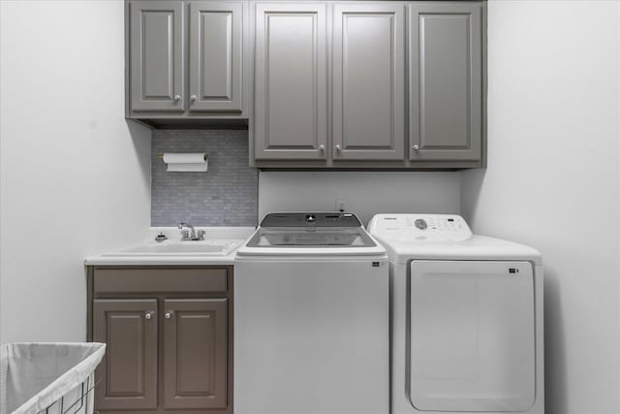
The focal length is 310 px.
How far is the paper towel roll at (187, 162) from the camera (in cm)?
202.3
